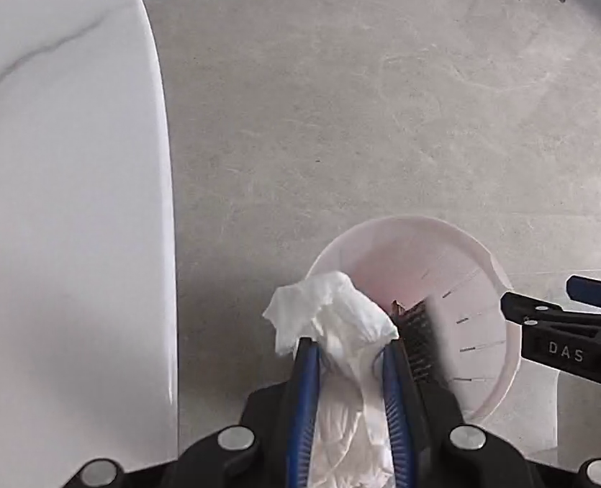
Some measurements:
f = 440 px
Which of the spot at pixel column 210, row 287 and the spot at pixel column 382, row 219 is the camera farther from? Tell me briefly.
The spot at pixel column 210, row 287, I'd say.
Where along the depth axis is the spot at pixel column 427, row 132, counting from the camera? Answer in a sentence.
It's about 1164 millimeters away.
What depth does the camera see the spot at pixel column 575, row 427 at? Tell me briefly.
906 millimeters from the camera.
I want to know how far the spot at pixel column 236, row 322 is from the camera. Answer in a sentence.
It's 953 millimeters away.
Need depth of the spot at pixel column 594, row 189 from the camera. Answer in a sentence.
That's 1143 millimeters.
